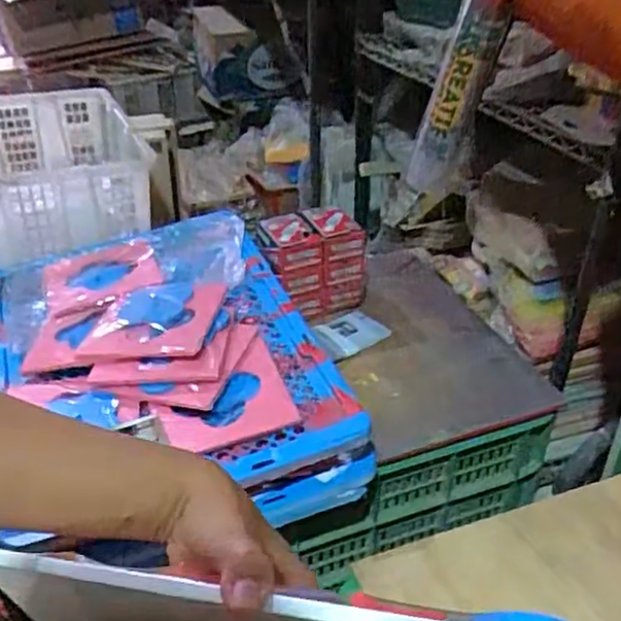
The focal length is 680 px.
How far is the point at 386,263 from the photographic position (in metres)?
1.102

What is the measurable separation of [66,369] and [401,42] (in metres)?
0.925

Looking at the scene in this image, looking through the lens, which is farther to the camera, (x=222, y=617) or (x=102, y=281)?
(x=102, y=281)

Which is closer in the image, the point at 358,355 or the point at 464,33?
the point at 464,33

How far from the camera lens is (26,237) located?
96.6 cm

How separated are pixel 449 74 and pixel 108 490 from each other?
65.4cm

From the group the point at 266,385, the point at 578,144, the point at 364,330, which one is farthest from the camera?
the point at 364,330

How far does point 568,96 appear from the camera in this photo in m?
0.881

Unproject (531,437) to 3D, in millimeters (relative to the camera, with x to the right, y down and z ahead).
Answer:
(273, 157, 844)

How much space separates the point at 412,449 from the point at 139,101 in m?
1.811

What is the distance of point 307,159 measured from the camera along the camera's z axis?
5.740 feet

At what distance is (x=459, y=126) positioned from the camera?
85.1 centimetres

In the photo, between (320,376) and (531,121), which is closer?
(320,376)

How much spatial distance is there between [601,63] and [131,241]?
63.3 centimetres

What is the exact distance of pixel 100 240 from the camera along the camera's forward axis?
0.967 metres

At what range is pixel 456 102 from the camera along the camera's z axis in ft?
2.734

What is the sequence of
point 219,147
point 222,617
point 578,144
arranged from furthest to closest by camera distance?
1. point 219,147
2. point 578,144
3. point 222,617

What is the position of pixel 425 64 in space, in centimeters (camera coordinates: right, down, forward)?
(20.0, -42.6, 120.6)

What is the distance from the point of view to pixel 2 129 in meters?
1.327

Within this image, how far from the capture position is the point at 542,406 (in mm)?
824

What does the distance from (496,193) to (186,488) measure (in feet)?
3.069

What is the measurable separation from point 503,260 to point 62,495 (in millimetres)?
955

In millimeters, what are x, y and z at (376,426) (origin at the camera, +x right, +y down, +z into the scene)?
(77, 136, 789)
